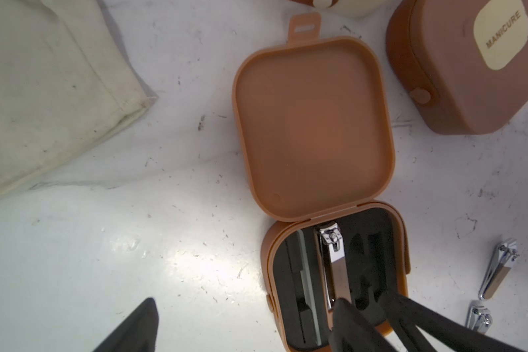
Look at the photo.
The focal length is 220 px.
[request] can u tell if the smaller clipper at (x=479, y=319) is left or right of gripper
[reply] Right
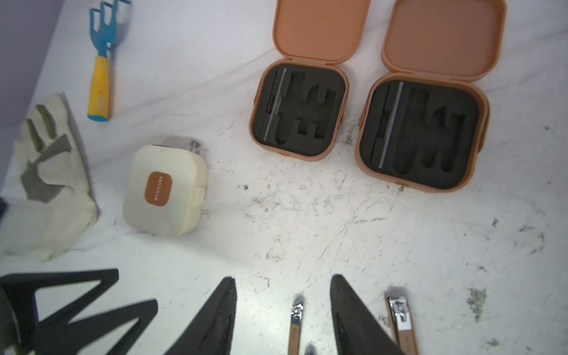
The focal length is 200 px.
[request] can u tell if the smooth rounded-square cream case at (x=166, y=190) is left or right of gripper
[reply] Left
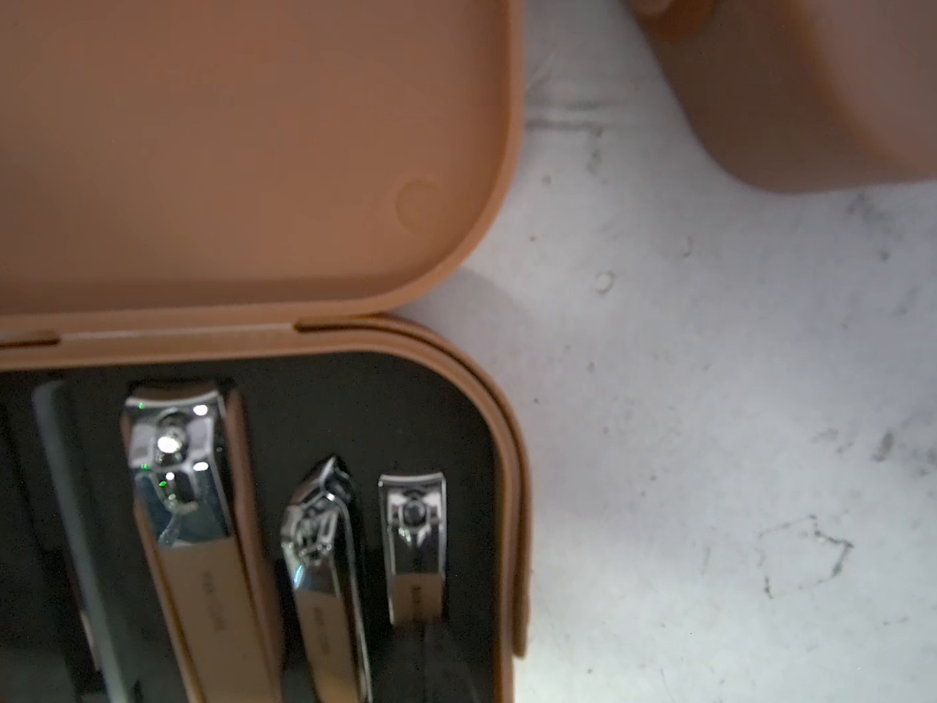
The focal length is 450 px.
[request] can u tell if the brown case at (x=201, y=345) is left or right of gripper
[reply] Left
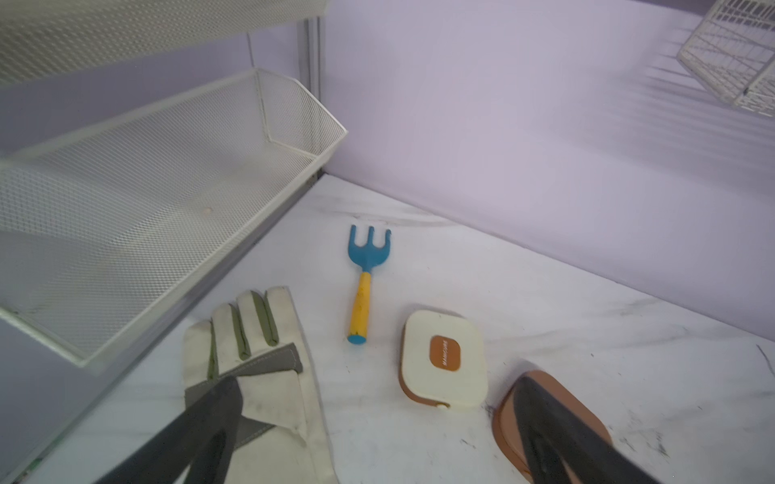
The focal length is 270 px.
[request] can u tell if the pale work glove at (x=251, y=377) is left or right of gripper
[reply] Left
